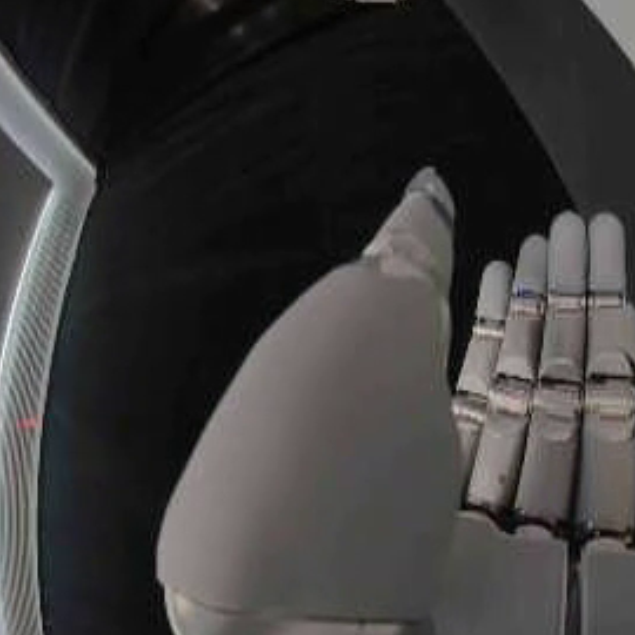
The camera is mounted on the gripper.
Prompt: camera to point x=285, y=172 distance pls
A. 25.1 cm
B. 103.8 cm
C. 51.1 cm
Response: B

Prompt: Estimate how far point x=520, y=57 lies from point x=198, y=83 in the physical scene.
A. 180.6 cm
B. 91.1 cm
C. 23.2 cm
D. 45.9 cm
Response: A

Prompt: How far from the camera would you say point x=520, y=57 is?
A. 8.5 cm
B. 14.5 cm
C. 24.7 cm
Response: C

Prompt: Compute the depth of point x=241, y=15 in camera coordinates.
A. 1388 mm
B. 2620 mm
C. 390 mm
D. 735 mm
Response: A

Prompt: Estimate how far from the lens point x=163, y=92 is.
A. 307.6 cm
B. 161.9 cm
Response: B

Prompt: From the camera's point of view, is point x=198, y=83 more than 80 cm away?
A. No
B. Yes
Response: B

